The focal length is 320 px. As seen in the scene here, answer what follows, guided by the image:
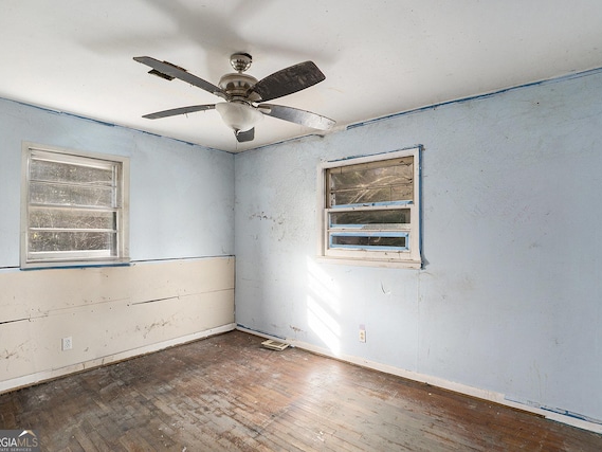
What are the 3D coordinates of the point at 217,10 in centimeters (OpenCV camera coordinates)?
(-43, -110, 164)

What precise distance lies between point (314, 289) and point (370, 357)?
925 millimetres

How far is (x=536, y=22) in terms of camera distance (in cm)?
167

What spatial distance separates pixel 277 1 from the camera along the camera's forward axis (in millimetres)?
1573

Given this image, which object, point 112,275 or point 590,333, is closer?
point 590,333

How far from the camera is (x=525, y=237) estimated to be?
2.36 metres

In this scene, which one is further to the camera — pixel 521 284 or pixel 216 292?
pixel 216 292

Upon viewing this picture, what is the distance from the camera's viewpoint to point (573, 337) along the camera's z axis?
2177 mm

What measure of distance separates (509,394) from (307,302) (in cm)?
205

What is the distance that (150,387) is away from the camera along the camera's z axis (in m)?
2.83

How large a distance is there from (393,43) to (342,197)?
1774 millimetres

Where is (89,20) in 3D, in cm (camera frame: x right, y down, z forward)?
(-114, -111, 175)

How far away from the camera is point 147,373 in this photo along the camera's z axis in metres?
3.13

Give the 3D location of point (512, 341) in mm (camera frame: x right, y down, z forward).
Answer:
(1636, 891, 2401)

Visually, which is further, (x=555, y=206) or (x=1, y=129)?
(x=1, y=129)

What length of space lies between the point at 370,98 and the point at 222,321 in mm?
3347

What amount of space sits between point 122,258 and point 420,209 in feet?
10.2

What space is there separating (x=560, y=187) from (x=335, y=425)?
7.68ft

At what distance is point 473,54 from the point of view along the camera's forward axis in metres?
1.99

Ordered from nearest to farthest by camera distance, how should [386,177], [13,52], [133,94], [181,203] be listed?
1. [13,52]
2. [133,94]
3. [386,177]
4. [181,203]

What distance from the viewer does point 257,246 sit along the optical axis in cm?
426

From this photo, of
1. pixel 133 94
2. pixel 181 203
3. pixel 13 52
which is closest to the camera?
pixel 13 52

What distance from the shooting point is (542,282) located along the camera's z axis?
2.29 m
